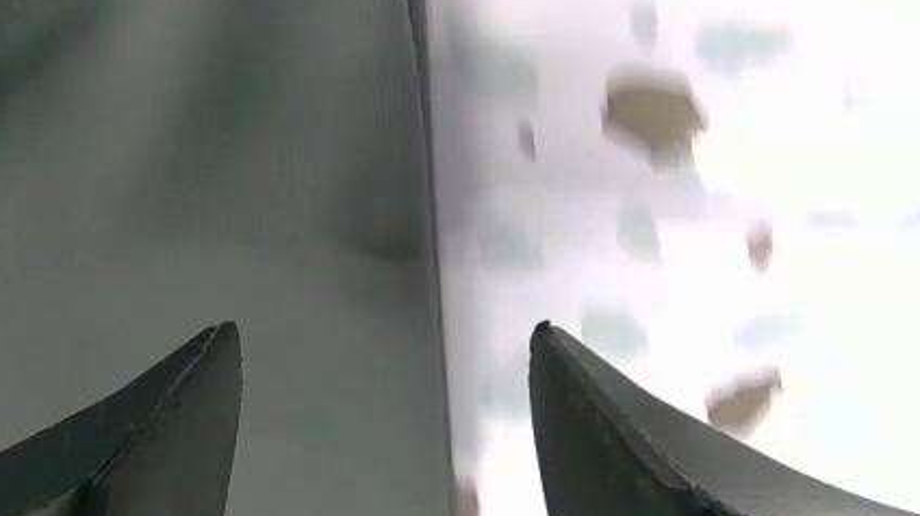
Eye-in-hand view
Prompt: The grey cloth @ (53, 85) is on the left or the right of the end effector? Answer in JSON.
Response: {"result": "left"}

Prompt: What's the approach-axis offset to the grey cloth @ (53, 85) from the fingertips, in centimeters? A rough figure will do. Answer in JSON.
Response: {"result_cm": 6}

